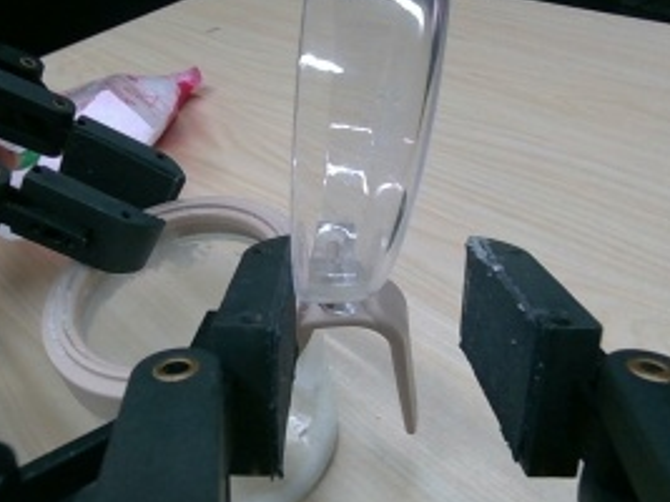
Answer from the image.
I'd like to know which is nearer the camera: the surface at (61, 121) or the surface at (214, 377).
The surface at (214, 377).
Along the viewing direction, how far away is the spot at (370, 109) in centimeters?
8.6 cm.
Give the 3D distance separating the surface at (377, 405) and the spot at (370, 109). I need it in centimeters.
16.8 cm.
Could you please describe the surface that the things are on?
They are on a light tabletop with a wood-grain look.
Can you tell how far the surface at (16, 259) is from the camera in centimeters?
31.9 cm.
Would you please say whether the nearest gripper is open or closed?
It is open.
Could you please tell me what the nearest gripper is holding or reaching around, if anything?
A clear plastic piece with a beige part at its lower end is between the jaws, but they are not clamped around it.
